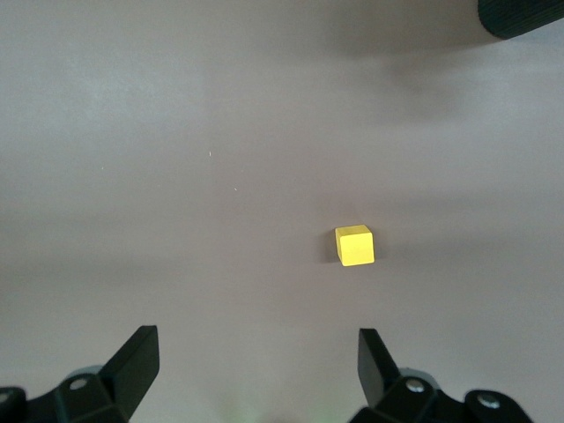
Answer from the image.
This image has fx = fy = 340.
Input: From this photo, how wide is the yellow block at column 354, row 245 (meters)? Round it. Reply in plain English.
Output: Edge to edge, the yellow block at column 354, row 245 spans 0.06 m.
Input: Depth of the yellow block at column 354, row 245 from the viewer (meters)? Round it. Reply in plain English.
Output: Measured from the camera, the yellow block at column 354, row 245 is 0.52 m away.
